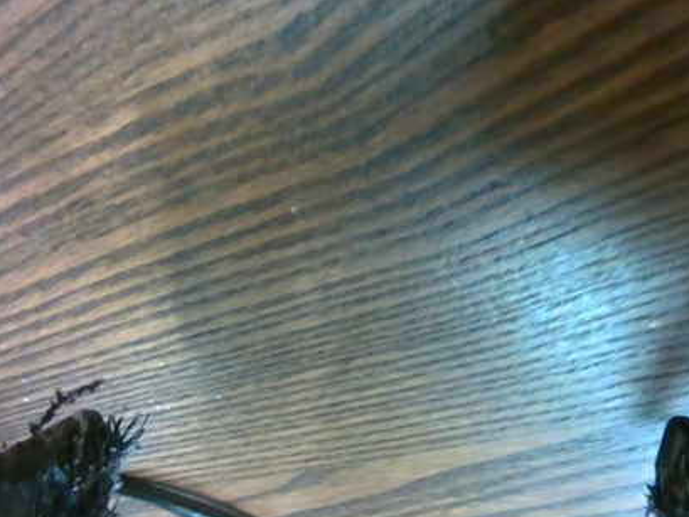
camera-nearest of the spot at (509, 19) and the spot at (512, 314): the spot at (509, 19)
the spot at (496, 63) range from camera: 71 mm
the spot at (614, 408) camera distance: 100 mm
